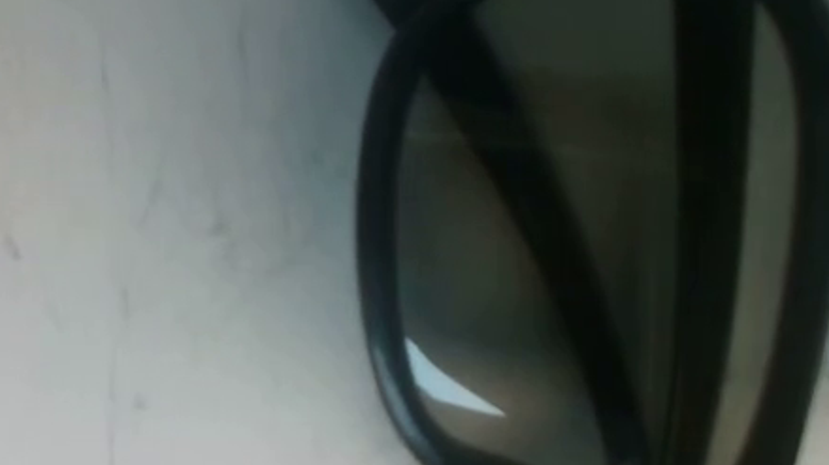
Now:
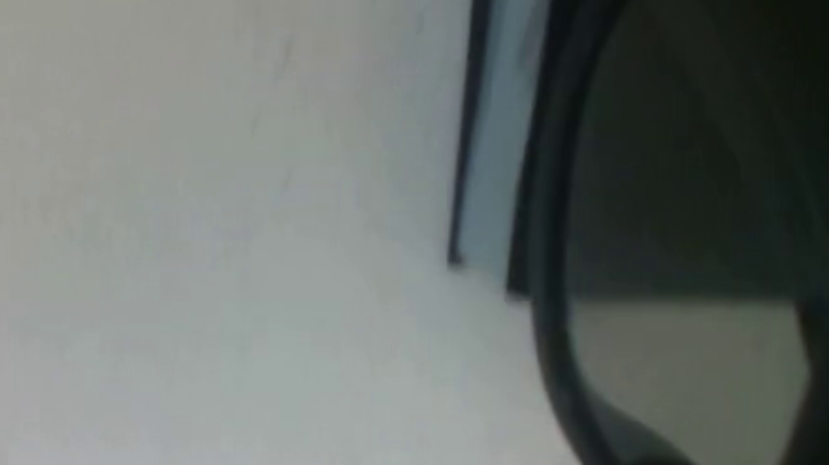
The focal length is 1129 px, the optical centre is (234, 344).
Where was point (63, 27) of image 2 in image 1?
out of view
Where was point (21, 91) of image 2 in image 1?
out of view
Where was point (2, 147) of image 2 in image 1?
out of view
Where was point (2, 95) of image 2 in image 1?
out of view
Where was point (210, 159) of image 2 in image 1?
out of view
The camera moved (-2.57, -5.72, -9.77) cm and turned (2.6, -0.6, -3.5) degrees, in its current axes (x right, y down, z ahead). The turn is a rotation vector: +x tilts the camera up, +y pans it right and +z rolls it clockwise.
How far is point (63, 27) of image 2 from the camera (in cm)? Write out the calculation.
Same point in image 1: out of view, so can't triangulate
Depth ≈ 19.8 cm
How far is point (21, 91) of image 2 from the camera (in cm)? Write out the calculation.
Same point in image 1: out of view, so can't triangulate
Depth ≈ 20.0 cm
